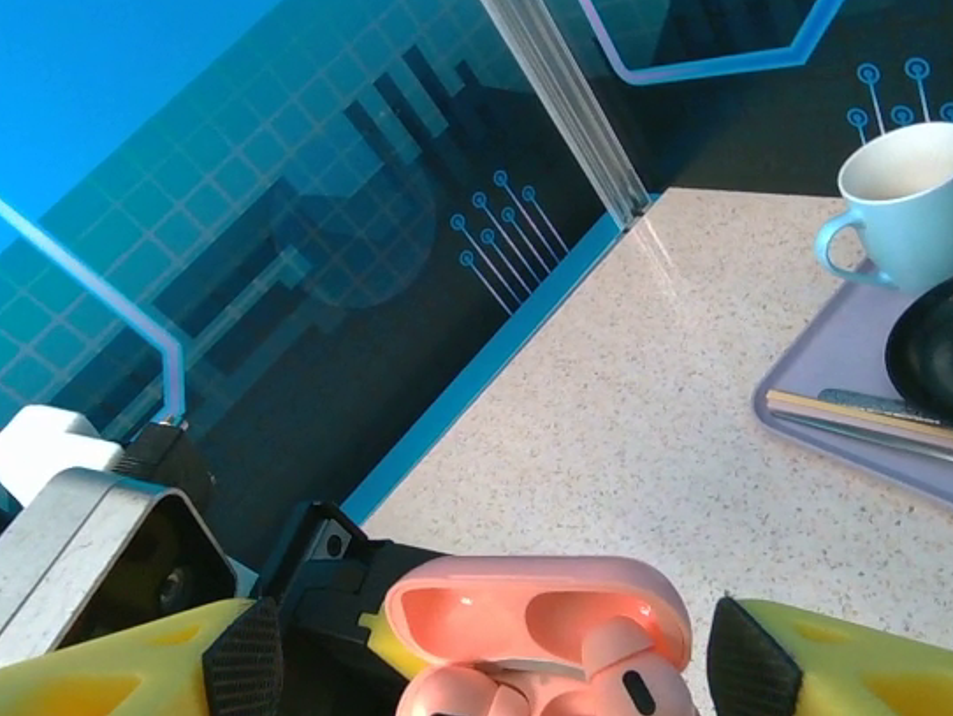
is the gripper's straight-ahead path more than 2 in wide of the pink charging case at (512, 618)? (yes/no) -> no
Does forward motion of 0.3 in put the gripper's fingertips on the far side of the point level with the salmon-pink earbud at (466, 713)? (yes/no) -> no
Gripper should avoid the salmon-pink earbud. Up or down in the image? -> up
